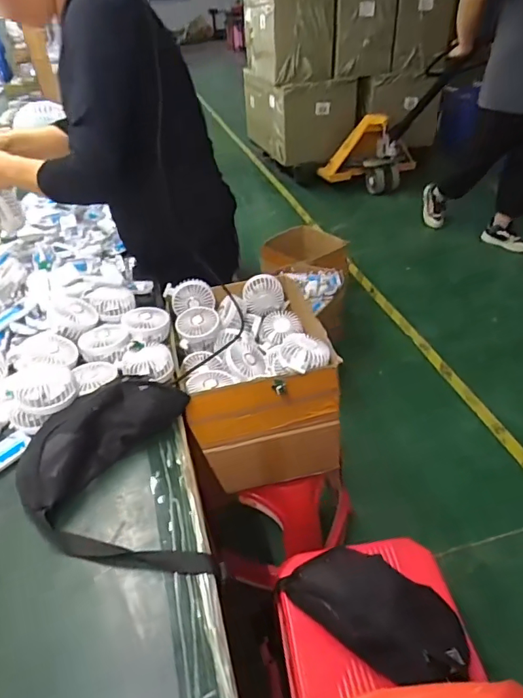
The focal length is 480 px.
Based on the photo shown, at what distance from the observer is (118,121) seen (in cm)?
83.2

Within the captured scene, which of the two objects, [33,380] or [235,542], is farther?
[235,542]

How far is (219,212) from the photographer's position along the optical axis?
103.3cm

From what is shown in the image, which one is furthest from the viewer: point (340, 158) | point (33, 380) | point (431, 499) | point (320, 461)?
point (340, 158)

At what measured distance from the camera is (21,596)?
537 millimetres

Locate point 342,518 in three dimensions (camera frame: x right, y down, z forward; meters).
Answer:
(0.205, 0.434, 1.214)

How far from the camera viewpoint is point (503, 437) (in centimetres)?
151.6

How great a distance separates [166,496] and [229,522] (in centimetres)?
67.3

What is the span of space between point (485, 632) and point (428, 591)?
26.20 inches

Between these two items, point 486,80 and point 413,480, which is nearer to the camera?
point 413,480

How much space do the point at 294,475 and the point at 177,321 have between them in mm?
373

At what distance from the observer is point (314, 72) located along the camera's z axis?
2.543 m

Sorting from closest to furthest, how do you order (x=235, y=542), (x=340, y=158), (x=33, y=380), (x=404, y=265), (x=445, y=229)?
(x=33, y=380), (x=235, y=542), (x=404, y=265), (x=445, y=229), (x=340, y=158)

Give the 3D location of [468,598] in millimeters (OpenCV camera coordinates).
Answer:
(538, 647, 1228)

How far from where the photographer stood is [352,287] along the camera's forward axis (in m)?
2.007

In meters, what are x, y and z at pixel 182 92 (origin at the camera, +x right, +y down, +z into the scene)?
(-0.145, -0.471, 0.918)

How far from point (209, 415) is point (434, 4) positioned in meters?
2.478

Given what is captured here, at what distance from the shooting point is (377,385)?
1.729 meters

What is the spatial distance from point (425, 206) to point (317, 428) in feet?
6.380

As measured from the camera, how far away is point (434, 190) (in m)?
2.348

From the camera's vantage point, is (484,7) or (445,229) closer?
(484,7)

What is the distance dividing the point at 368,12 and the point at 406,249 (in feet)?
3.724

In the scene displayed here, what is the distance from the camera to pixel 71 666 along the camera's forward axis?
1.611 ft
